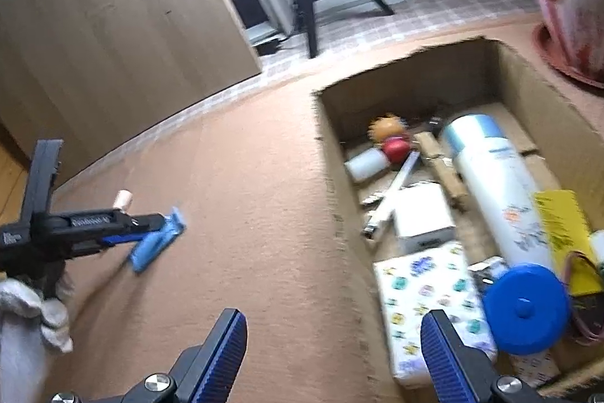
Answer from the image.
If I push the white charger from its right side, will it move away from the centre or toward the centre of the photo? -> toward the centre
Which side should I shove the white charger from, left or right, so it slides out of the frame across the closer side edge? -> left
